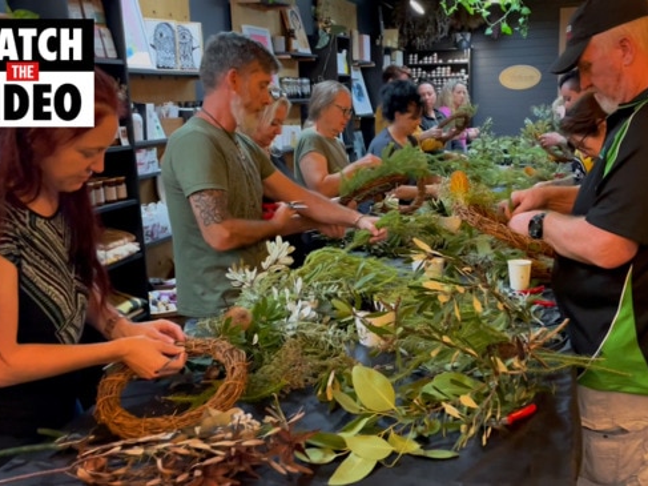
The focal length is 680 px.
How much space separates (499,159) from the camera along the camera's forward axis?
5.67m

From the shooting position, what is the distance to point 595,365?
5.57 ft

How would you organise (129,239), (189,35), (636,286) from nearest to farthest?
(636,286) < (129,239) < (189,35)

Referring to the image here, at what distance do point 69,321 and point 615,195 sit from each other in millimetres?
1336

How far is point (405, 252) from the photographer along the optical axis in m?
2.88

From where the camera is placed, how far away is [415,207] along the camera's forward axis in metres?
3.08

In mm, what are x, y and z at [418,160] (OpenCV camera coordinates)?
(455, -397, 3268)

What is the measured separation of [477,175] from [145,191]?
2.65 m

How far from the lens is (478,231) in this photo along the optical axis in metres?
2.61

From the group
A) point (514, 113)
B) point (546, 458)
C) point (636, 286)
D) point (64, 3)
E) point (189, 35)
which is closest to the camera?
point (546, 458)

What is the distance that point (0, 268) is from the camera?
1.40 meters

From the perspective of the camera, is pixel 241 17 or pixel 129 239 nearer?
pixel 129 239

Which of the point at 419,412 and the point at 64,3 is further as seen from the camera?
the point at 64,3

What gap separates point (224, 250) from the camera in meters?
2.49

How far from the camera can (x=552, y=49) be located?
11.6 meters

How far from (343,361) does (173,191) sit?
1.14 meters

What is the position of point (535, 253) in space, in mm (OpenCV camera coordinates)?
(782, 39, 2491)

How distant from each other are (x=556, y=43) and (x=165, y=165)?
10.5 meters

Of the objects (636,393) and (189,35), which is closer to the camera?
(636,393)

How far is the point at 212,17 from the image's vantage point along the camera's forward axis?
6058mm

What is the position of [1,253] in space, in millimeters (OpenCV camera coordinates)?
(-649, 22, 1415)

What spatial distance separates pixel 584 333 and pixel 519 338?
35 cm

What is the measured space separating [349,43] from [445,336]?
761 centimetres
